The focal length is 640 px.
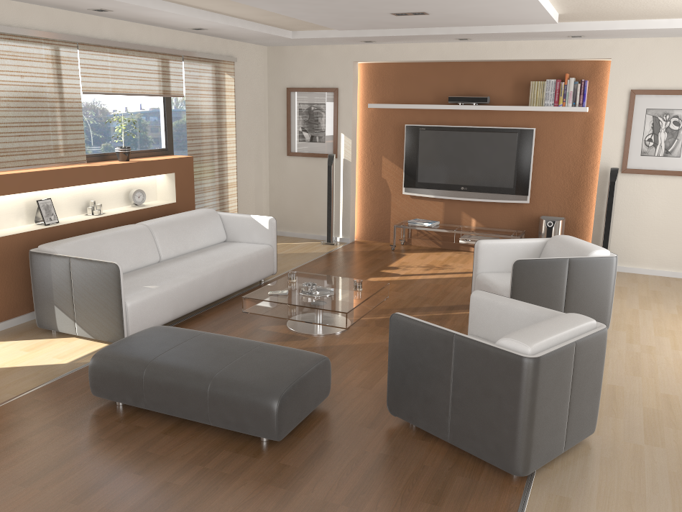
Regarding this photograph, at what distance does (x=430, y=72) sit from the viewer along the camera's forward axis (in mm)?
7851

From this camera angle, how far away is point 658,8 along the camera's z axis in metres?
5.24

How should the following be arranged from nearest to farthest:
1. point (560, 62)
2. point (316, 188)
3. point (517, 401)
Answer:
point (517, 401) → point (560, 62) → point (316, 188)

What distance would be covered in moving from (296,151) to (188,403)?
18.1 ft

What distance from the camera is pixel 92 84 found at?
577cm

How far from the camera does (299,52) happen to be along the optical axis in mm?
8243

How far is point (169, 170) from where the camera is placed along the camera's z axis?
673cm

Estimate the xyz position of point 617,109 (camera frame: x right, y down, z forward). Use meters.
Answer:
(2.99, -1.58, 6.86)

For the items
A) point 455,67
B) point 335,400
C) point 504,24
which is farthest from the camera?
point 455,67

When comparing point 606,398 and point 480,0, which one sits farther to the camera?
point 480,0

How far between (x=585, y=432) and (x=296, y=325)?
253 cm

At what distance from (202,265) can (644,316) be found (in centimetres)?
393

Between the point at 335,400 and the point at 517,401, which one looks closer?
the point at 517,401

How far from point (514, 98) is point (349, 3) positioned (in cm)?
335

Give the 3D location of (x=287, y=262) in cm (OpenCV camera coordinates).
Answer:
(-61, 8, 736)

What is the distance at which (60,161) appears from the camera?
5532 mm

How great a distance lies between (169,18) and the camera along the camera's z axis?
5.84 meters

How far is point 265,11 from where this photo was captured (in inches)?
232

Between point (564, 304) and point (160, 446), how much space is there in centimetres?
320

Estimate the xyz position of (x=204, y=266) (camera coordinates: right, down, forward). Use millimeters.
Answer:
(-1191, 91, 5577)

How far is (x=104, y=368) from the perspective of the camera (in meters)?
3.69

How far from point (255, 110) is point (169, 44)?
180 cm

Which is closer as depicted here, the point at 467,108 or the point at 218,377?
the point at 218,377
